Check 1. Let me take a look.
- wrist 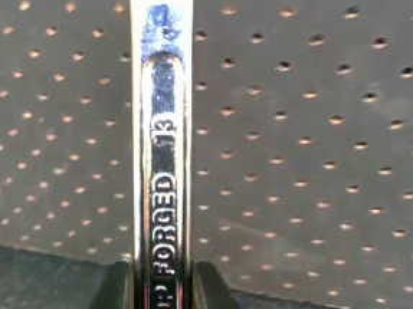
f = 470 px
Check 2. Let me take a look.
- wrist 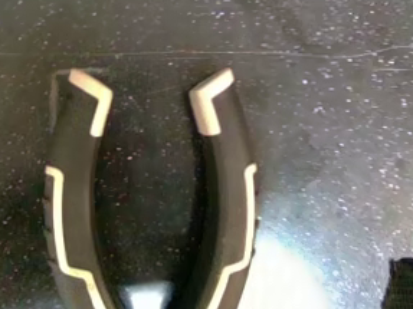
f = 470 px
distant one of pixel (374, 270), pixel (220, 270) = pixel (374, 270)
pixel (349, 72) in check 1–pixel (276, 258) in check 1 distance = 123mm
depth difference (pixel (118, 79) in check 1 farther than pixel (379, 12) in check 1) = 39mm
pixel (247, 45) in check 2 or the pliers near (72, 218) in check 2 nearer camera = the pliers near (72, 218) in check 2
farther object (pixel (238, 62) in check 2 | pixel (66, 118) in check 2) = pixel (238, 62) in check 2
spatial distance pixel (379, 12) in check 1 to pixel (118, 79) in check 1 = 125mm
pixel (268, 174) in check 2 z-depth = 143mm
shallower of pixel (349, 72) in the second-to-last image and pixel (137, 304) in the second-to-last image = pixel (137, 304) in the second-to-last image
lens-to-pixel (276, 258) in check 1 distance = 287mm
